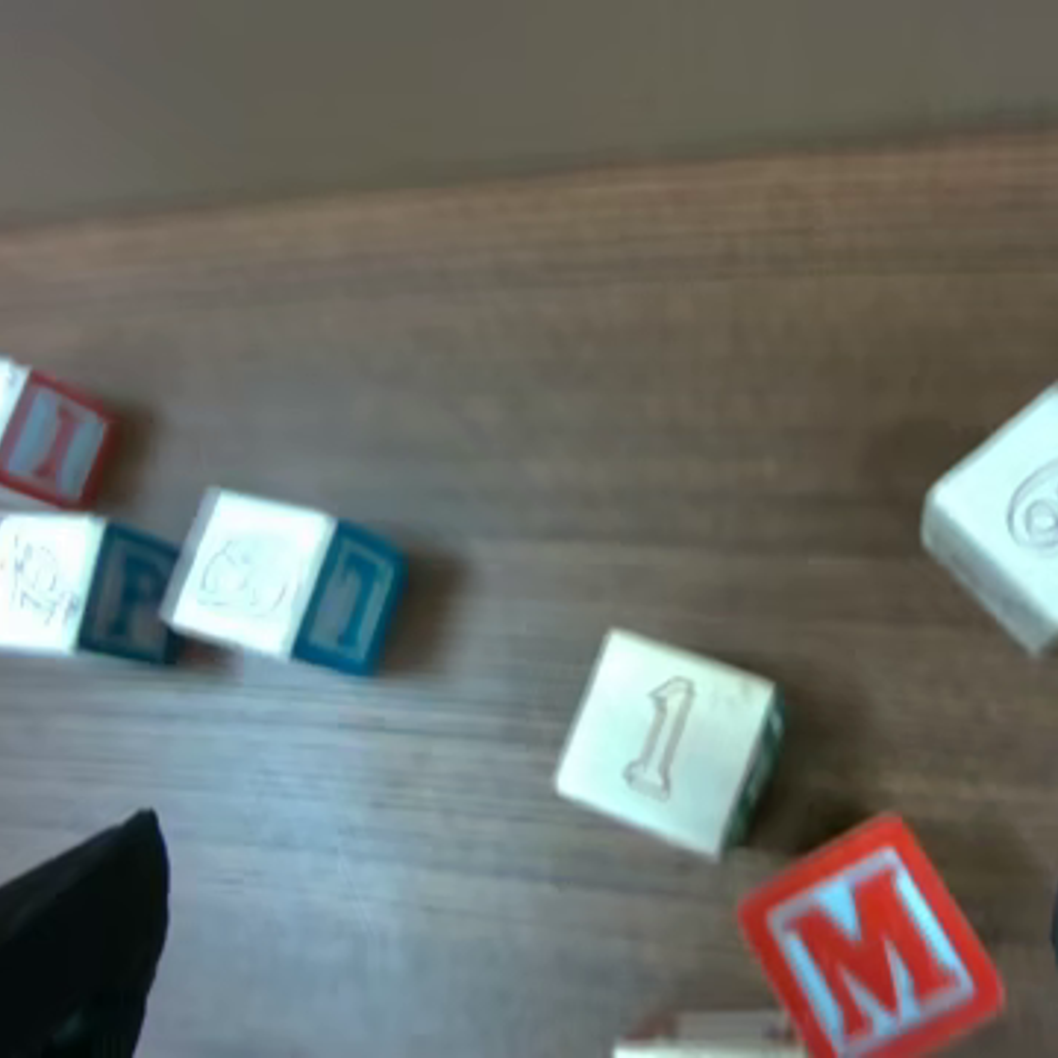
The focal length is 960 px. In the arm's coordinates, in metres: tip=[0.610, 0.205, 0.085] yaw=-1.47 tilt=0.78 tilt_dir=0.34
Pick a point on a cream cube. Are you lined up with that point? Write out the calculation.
Cream cube: at (1053, 515)
Spot straight below the gripper: (705, 865)
Gap right in the picture ≈ 0.060 m
Gap up in the picture ≈ 0.056 m
Picture right, in the arm's axes = (cos(yaw), sin(yaw)) = (cos(-1.47), sin(-1.47)) = (0.101, -0.995)
Picture up, in the arm's axes = (-sin(yaw), cos(yaw)) = (0.995, 0.101)
Move = gap right * picture right + gap up * picture up = 0.060 * (0.101, -0.995) + 0.056 * (0.995, 0.101) = (0.062, -0.054) m
Target = tip + move = (0.610, 0.205) + (0.062, -0.054) = (0.672, 0.151) m
Distance to move = sqrt(0.062^2 + (-0.054)^2) = 0.082 m
Lined up (within 0.02 m)? 0.082 >= 0.02, so no
